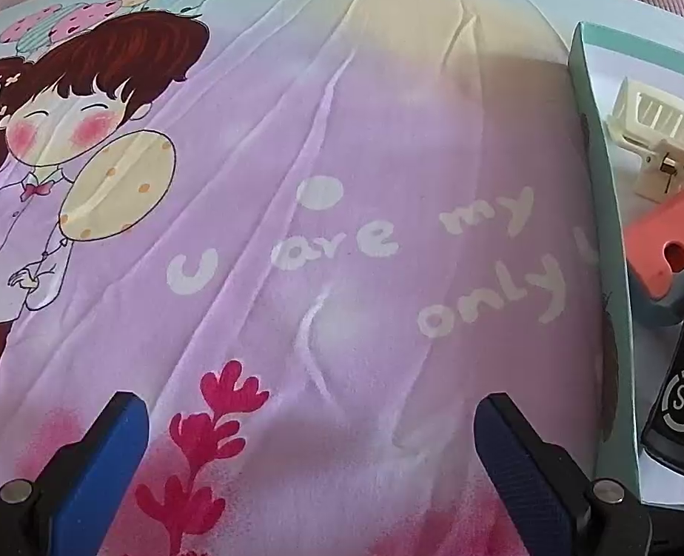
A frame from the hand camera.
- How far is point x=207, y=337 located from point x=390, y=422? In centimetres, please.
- It comes to 7.1 centimetres.
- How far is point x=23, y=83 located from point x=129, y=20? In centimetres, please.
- It comes to 8.9 centimetres.
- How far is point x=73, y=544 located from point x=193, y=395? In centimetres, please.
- It comes to 8.4 centimetres.
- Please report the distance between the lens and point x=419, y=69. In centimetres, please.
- About 21.8 centimetres.
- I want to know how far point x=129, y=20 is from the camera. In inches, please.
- 10.3 inches from the camera.
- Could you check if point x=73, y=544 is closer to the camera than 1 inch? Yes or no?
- No
